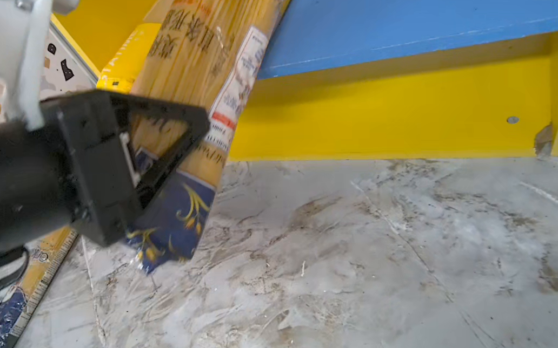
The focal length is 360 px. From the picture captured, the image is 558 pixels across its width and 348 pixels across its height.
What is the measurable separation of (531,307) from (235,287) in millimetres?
274

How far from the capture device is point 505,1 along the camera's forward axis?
1.088 feet

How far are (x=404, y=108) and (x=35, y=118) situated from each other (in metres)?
0.42

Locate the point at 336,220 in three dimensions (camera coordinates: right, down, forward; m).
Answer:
(0.062, 0.053, 0.431)

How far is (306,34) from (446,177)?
0.20 m

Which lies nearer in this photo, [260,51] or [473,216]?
[260,51]

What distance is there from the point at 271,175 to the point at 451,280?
0.25 meters

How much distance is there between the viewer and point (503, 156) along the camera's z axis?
0.41m

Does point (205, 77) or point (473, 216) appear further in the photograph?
point (473, 216)

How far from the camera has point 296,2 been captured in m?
0.46

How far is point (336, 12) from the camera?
0.41 metres

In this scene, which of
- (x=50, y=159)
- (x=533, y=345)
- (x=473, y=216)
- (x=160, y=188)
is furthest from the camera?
(x=473, y=216)

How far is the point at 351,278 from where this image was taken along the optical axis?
38.3 cm

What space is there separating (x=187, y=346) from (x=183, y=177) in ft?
0.83

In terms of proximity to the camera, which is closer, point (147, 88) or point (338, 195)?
point (147, 88)

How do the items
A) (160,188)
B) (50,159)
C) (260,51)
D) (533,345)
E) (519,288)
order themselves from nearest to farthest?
(50,159) → (160,188) → (260,51) → (533,345) → (519,288)

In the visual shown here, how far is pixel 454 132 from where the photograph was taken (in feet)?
1.44

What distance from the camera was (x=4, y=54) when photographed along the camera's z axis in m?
0.15

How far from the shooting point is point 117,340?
0.43m

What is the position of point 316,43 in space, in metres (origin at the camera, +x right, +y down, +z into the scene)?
(0.033, -0.121, 0.394)

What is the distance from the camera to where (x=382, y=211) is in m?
0.42

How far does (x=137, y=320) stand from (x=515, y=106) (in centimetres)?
48.8

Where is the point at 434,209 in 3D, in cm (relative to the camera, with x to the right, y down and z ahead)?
(15.5, 3.7, 40.1)
